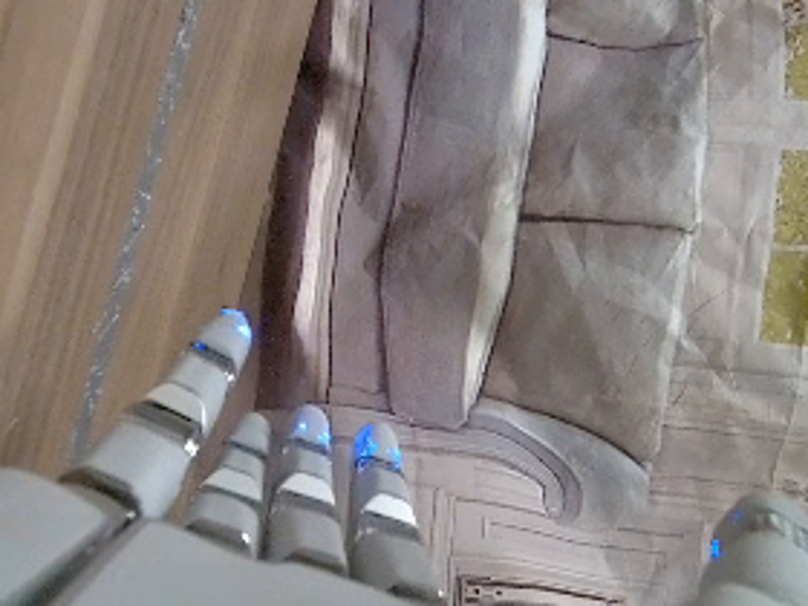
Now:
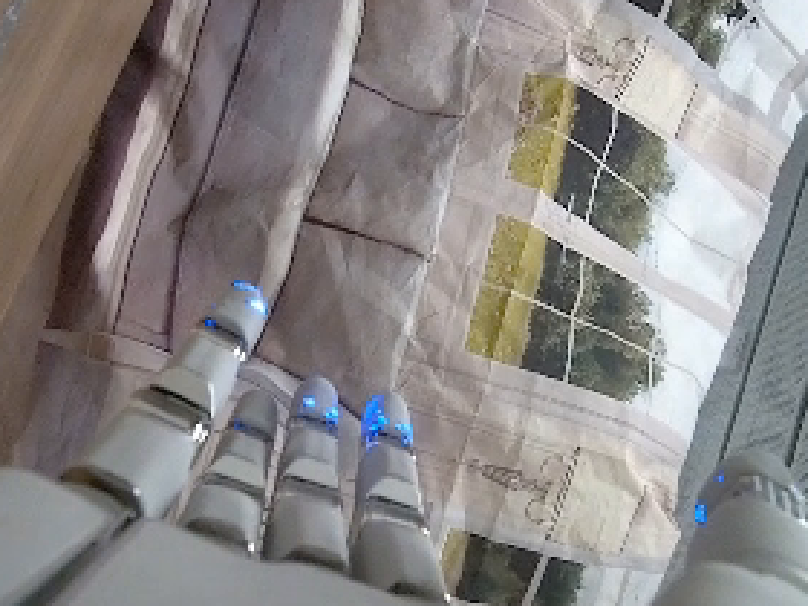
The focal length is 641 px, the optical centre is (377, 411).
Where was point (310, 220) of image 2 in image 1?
[528, 218]
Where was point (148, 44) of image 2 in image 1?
[315, 62]
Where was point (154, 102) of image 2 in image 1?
[330, 126]
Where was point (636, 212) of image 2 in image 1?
out of view
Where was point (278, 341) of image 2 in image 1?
[507, 373]
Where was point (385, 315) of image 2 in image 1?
[641, 316]
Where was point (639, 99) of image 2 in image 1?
out of view
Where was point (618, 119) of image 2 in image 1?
out of view
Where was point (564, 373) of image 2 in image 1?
out of view
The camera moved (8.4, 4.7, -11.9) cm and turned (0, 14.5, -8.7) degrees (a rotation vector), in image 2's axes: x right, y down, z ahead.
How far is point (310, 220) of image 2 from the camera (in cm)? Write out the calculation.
Same point in image 1: (528, 218)
Lens distortion: small, but non-square pixels can throw off triangulation
Estimated depth: about 70.5 cm
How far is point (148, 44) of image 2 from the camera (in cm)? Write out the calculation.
Same point in image 1: (315, 62)
Lens distortion: small, but non-square pixels can throw off triangulation
Estimated depth: about 66.0 cm
